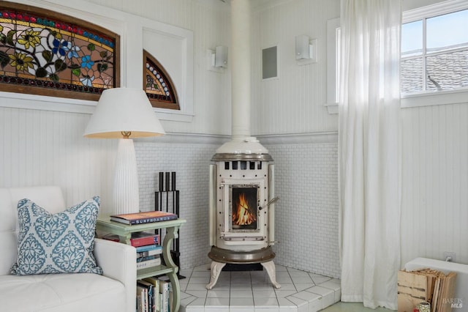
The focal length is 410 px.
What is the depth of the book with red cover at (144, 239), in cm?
297.9
